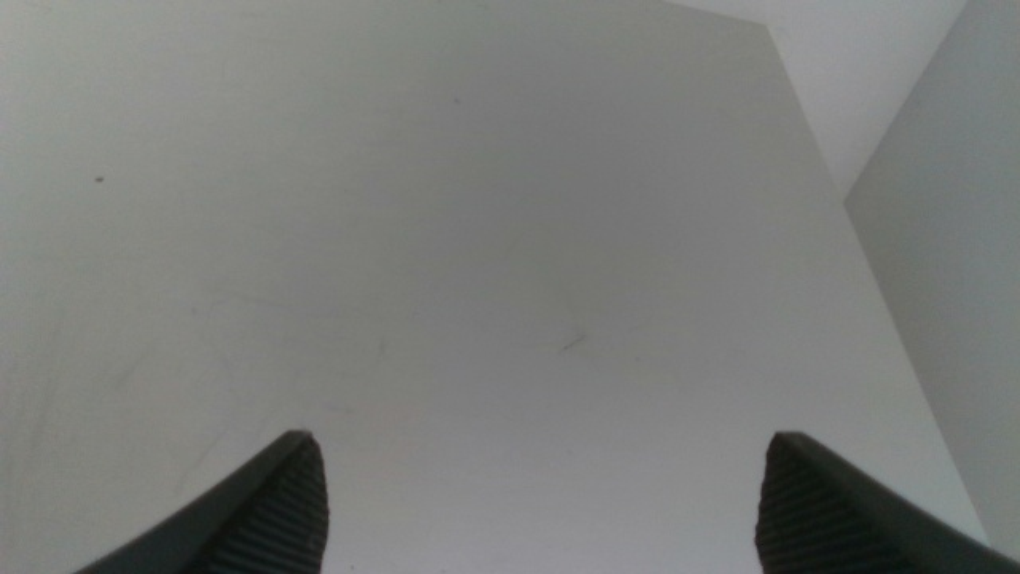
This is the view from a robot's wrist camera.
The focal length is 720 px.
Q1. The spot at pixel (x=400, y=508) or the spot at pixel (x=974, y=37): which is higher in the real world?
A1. spot at pixel (x=974, y=37)

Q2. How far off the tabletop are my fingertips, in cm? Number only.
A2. 10.3

